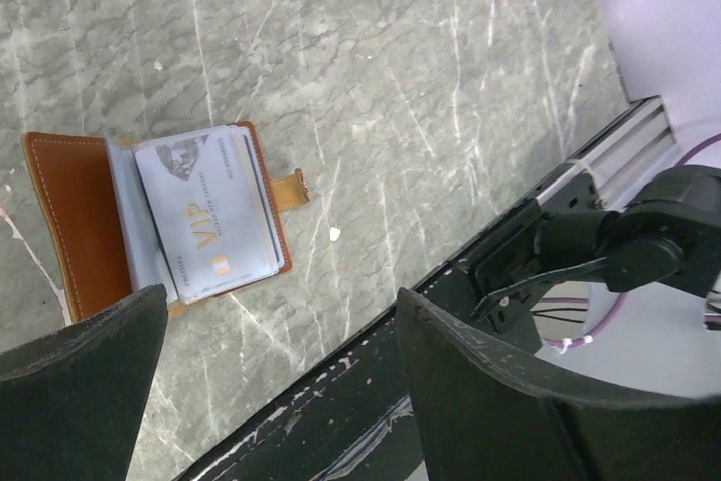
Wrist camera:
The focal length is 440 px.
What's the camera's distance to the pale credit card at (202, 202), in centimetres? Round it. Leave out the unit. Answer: 25
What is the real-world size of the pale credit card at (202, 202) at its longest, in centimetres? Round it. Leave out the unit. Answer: 9
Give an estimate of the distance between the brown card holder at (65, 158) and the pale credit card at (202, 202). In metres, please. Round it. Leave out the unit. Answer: 0.08
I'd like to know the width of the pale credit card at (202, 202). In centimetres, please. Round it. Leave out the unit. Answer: 6
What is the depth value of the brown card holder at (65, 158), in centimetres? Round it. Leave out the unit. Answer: 19
